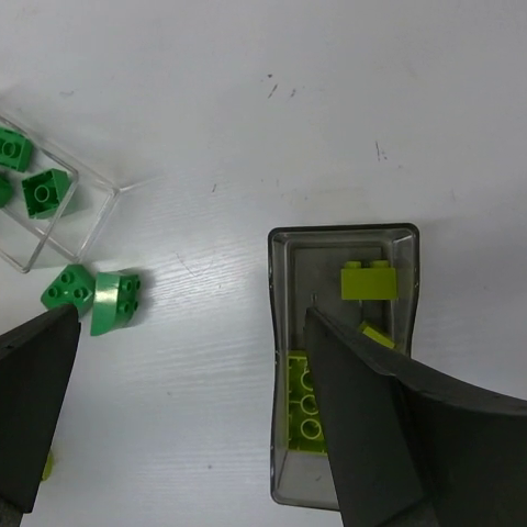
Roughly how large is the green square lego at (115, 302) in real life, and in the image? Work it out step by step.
Real span ~ 4.2 cm
Edge pixels: (112, 329), (119, 272)
Span in pixels = sqrt((119 - 112)**2 + (329 - 272)**2) = 57 px
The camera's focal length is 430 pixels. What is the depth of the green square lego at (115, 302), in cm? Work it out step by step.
Distance from the camera = focal length * real span / span in pixels = 430 * 4.2 / 57 = 31.7 cm
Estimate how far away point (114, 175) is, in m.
0.344
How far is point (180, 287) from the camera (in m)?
0.329
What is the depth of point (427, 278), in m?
0.284
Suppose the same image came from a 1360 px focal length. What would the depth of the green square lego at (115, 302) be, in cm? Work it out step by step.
Distance from the camera = focal length * real span / span in pixels = 1360 * 4.2 / 57 = 100.2 cm
